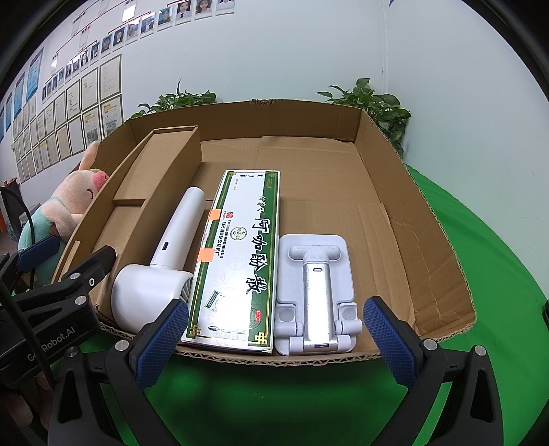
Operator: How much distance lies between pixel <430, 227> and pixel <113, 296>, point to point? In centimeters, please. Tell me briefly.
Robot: A string stretched from pixel <430, 227> to pixel <113, 296> would measure 28.4cm.
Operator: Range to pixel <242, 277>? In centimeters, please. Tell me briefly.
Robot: Pixel <242, 277> appears at a camera distance of 15.2cm.
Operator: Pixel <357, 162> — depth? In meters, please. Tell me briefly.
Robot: Relative to the camera, pixel <357, 162> sits at a depth of 0.325m.
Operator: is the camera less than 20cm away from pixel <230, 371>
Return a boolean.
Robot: true
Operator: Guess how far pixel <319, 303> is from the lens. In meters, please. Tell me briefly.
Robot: The distance between the lens and pixel <319, 303> is 0.152m.
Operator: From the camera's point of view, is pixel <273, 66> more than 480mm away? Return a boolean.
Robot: true
